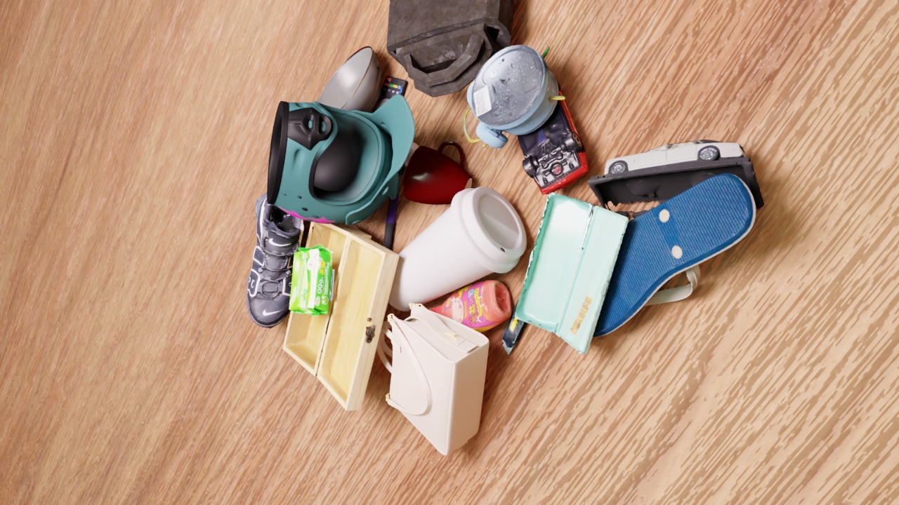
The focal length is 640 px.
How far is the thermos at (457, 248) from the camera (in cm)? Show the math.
Edges: (390, 291), (526, 239)
Actual size across the line of sight ~ 21.5 cm
Size in pixels = sqrt((526 - 390)**2 + (291 - 239)**2) = 146 px
Distance from the camera = focal length * actual size / size in pixels = 640 * 21.5 / 146 = 94.2 cm
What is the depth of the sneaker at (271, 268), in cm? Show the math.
Edges: (280, 209), (267, 328)
Actual size across the line of sight ~ 20.8 cm
Size in pixels = sqrt((280 - 267)**2 + (328 - 209)**2) = 120 px
Distance from the camera = focal length * actual size / size in pixels = 640 * 20.8 / 120 = 110.9 cm
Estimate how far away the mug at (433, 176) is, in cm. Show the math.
Edges: (403, 177), (471, 177)
Actual size across the line of sight ~ 10.5 cm
Size in pixels = 471 - 403 = 68 px
Distance from the camera = focal length * actual size / size in pixels = 640 * 10.5 / 68 = 98.8 cm
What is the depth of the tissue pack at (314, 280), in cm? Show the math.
Edges: (316, 245), (310, 315)
Actual size across the line of sight ~ 11.3 cm
Size in pixels = sqrt((316 - 310)**2 + (315 - 245)**2) = 70 px
Distance from the camera = focal length * actual size / size in pixels = 640 * 11.3 / 70 = 103.3 cm
